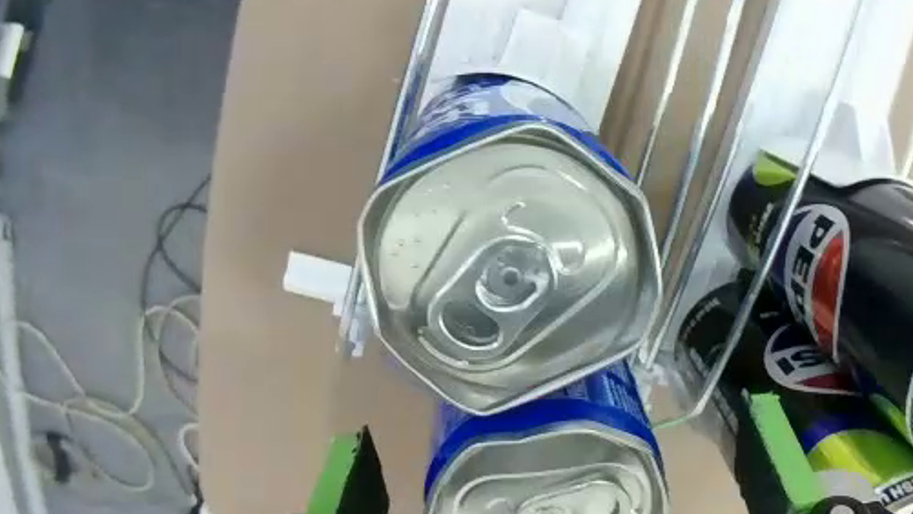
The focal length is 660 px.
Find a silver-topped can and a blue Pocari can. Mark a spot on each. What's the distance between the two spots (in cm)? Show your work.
Silver-topped can: pixel (512, 259), depth ≈ 10.6 cm
Blue Pocari can: pixel (545, 491), depth ≈ 12.2 cm
Gap in the image plane ≈ 4.6 cm
Depth gap = 12.2 − 10.6 = 1.6 cm
Straight-line distance = √(gap in the image plane² + depth gap²) = √(4.6² + 1.6²) = 4.9 cm
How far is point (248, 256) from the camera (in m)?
0.250
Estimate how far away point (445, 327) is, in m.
0.108
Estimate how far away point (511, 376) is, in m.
0.113
